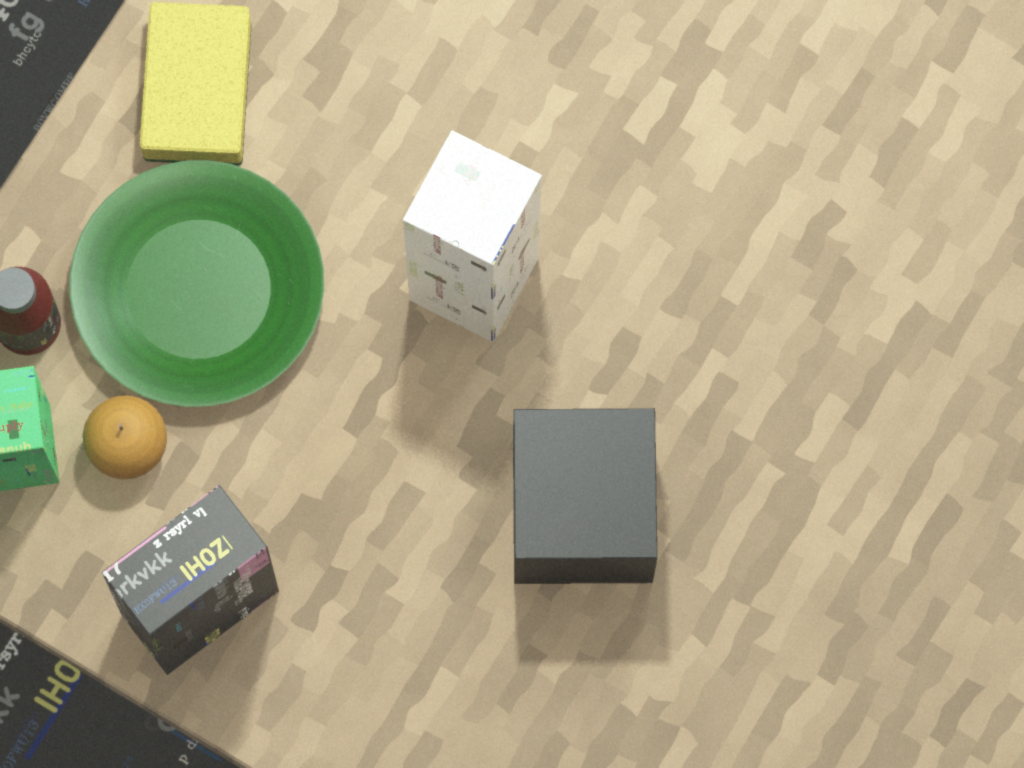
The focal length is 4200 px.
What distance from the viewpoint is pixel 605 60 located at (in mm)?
3105

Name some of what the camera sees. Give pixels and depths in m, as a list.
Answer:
- box (584, 496): 2.933 m
- bottle (27, 312): 2.973 m

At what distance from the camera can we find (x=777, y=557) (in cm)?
301.7

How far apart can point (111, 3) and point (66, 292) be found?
106.4 cm

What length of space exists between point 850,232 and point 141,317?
52.2cm

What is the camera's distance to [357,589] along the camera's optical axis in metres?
3.010

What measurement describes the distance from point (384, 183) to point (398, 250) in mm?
52

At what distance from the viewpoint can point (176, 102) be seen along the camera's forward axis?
3.060 meters

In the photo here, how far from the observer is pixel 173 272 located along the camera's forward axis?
10.043 ft

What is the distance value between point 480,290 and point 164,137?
286 millimetres

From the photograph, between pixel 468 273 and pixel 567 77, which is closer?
pixel 468 273

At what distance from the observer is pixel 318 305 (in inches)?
119.57

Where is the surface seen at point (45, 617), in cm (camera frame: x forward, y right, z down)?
(300.4, -33.4, 16.7)

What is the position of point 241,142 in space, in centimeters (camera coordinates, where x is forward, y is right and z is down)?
(306.3, -19.7, -17.6)

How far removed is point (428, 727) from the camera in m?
2.986

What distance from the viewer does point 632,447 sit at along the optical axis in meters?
2.941
